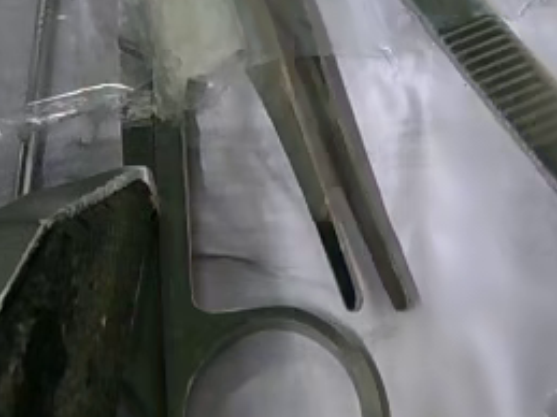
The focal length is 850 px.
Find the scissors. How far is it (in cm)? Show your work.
Location: (183, 336)
Edges: (133, 353), (381, 383)
Size in pixels = sqrt((381 - 133)^2 + (383 - 353)^2) = 250 px
Real size: about 2.7 cm
Distance from the camera = focal length * real size / size in pixels = 850 * 2.7 / 250 = 9.2 cm
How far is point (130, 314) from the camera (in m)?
0.09
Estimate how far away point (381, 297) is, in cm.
9.5
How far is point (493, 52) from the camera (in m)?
0.12
